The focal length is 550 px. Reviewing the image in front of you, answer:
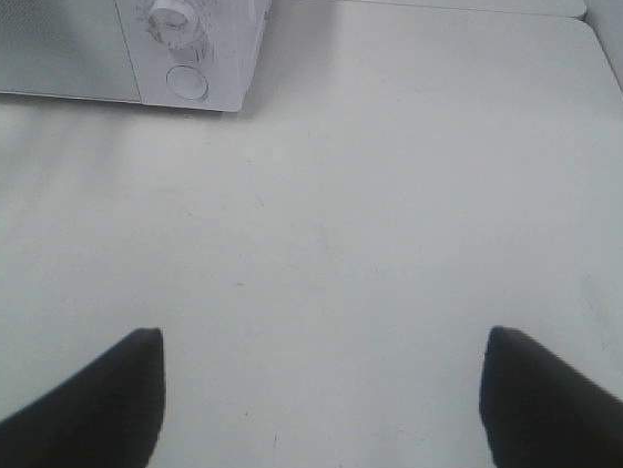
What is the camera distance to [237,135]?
0.520m

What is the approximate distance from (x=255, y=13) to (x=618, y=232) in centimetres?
38.5

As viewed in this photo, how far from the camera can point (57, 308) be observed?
15.81 inches

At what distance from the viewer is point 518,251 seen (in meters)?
0.446

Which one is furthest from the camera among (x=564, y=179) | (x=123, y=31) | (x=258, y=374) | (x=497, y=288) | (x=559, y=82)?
(x=559, y=82)

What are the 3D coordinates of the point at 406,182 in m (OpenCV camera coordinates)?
(0.084, -0.046, 0.489)

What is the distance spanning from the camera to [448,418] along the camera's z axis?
360mm

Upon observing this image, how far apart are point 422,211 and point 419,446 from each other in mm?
196

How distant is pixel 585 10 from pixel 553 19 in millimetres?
49

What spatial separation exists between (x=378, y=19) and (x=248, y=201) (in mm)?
321

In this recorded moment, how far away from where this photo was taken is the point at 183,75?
48.9 cm

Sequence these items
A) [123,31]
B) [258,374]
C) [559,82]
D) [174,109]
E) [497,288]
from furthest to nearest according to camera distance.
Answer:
[559,82]
[174,109]
[123,31]
[497,288]
[258,374]

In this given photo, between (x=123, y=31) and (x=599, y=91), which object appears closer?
(x=123, y=31)

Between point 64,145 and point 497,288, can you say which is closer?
point 497,288

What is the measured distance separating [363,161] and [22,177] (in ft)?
0.962

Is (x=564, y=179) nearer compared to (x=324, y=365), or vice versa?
(x=324, y=365)

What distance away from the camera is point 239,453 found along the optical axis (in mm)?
344

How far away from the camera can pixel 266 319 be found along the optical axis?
1.312 feet

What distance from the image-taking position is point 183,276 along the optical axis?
1.380 ft

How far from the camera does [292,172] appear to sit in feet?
1.616

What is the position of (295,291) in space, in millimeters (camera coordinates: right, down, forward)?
(-12, 43, 416)

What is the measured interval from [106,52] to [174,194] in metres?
0.135

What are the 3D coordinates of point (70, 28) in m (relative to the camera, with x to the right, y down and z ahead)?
(-0.199, -0.170, 0.464)
